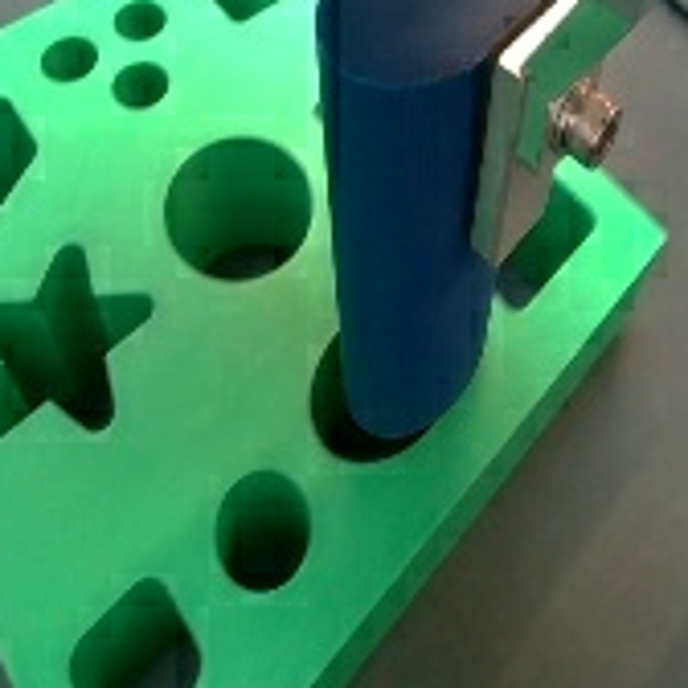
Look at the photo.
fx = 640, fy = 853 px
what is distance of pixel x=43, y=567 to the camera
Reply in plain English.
The depth is 0.178 m.
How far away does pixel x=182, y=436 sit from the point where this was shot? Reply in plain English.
0.195 m from the camera.
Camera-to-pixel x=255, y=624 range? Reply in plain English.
The depth is 0.174 m.
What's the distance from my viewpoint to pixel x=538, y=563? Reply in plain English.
Roughly 0.233 m.
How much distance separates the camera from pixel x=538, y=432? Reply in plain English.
Depth: 0.241 m.
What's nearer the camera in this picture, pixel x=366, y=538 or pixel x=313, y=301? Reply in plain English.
Pixel x=366, y=538 is in front.
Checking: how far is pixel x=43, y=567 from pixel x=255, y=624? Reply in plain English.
Close to 0.058 m.
